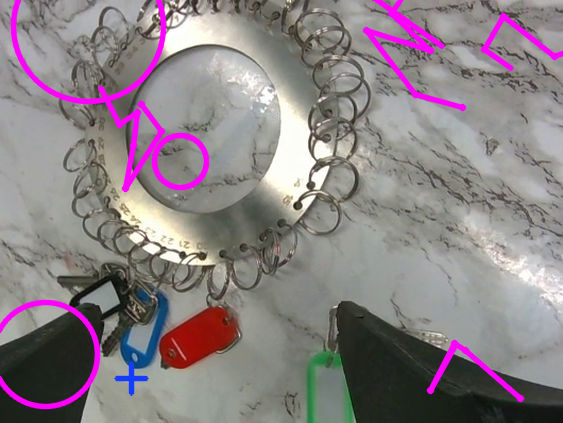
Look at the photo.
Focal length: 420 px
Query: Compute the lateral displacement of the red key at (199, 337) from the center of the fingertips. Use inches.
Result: Should be 0.5 in to the left.
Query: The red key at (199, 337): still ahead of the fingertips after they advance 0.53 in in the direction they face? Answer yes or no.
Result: yes
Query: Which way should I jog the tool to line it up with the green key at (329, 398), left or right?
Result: Confirmed: right.
